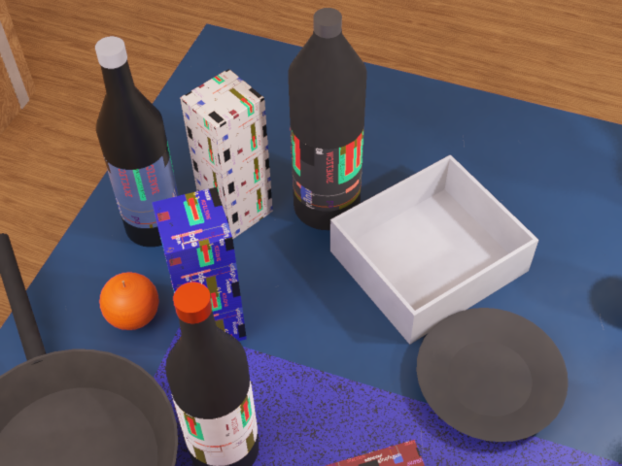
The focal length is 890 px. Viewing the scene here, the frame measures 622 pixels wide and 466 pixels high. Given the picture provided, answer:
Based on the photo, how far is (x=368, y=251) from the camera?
1122 millimetres

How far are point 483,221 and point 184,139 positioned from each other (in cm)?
43.1

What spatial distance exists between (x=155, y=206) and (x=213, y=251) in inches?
3.11

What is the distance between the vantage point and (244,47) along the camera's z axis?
1362 millimetres

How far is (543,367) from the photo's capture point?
1.012 m

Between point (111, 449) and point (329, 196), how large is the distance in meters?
0.391

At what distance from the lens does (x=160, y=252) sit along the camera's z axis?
1129 millimetres

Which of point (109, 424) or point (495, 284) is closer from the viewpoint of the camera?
point (109, 424)

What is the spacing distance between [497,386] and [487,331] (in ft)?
0.229

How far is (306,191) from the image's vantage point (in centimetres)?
109.8

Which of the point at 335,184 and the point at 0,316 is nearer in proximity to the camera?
the point at 335,184

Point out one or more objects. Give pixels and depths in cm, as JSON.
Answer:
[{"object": "box", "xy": [230, 147], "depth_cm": 101.5}]

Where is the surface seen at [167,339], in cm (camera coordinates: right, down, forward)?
(-17.0, 12.6, 105.2)

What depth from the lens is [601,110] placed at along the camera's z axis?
211.9cm

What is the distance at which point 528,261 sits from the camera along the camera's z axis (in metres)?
1.083

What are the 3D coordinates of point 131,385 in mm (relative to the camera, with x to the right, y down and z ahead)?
(-200, 171, 991)

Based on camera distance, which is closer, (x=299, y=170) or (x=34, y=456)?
(x=34, y=456)

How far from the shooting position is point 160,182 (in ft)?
3.446
